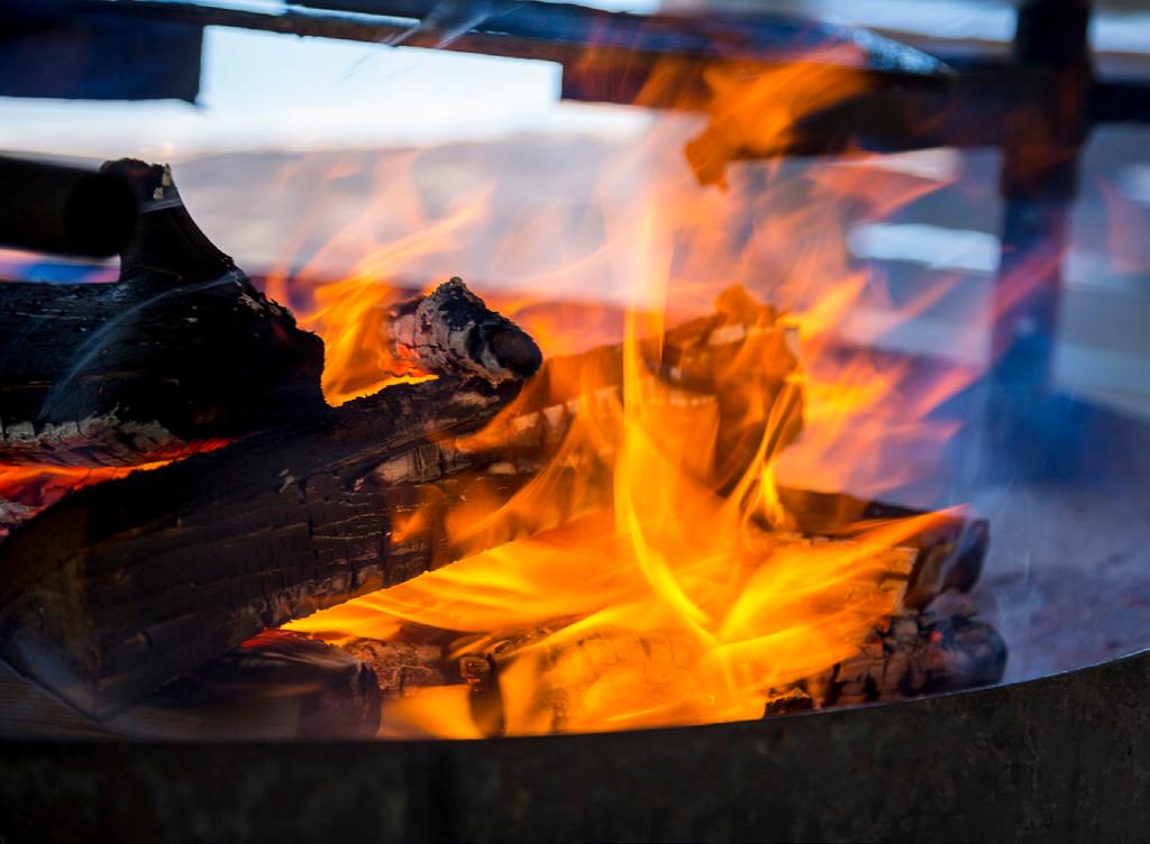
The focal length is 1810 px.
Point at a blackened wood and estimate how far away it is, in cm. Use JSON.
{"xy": [265, 695], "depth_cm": 96.5}
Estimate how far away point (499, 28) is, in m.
1.375
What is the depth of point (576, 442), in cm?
119.3
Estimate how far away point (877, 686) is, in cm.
114.2
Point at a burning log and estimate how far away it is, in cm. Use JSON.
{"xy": [671, 671], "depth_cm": 107.7}
